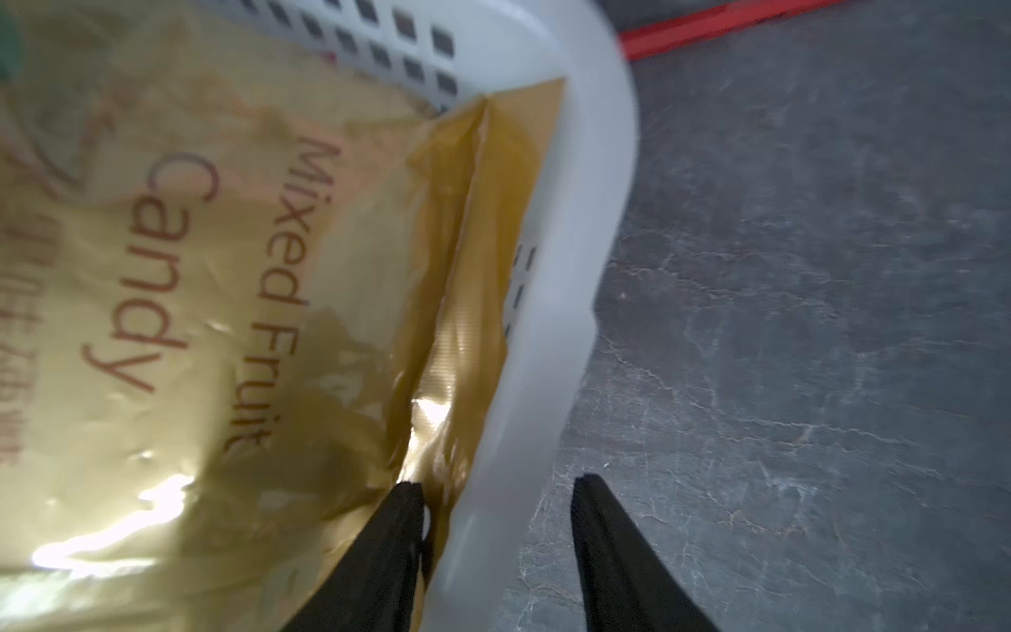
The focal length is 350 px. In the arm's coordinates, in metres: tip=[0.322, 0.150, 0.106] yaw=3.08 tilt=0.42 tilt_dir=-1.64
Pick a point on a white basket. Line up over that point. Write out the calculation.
White basket: pixel (458, 49)
Where the gripper would land: (500, 508)
Gap right in the picture ≈ -0.012 m
Gap up in the picture ≈ 0.113 m
Picture right, in the arm's axes = (cos(yaw), sin(yaw)) = (cos(3.08), sin(3.08)) = (-0.998, 0.062)
Picture up, in the arm's axes = (-sin(yaw), cos(yaw)) = (-0.062, -0.998)
Move = gap right · picture right + gap up · picture up = -0.012 · (-0.998, 0.062) + 0.113 · (-0.062, -0.998) = (0.005, -0.114) m
Goal = tip + move = (0.322, 0.150) + (0.005, -0.114) = (0.327, 0.036) m
Length of the move = √(0.005² + (-0.114)²) = 0.114 m
Already lined up (within 0.02 m)? 0.114 ≥ 0.02, so no
